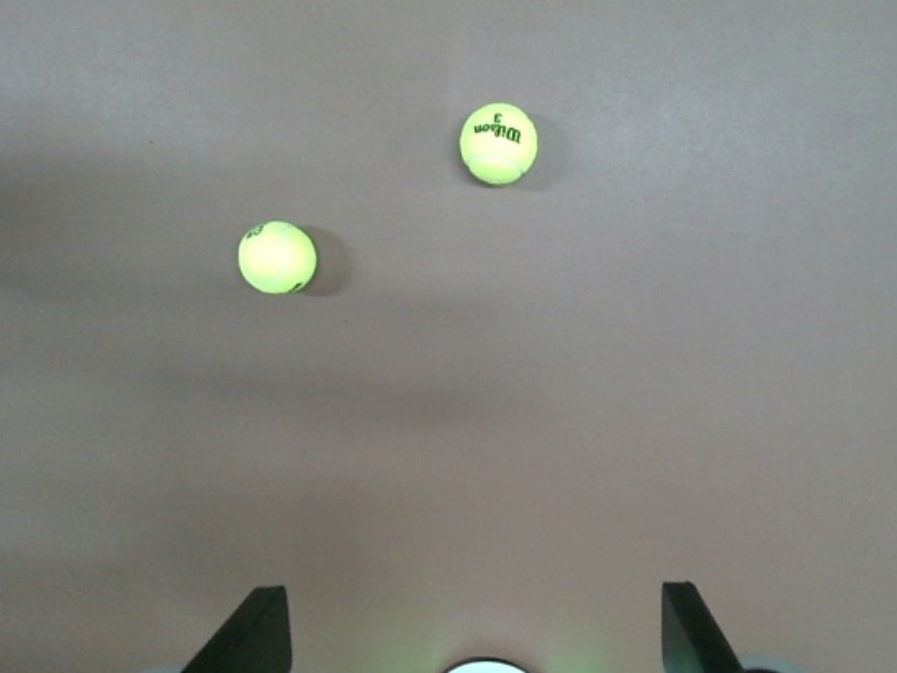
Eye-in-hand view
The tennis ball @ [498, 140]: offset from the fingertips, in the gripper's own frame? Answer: left: 0.2 centimetres / up: 20.5 centimetres / forward: 39.8 centimetres
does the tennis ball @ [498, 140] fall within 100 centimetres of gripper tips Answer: yes
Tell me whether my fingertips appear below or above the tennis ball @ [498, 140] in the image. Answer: below
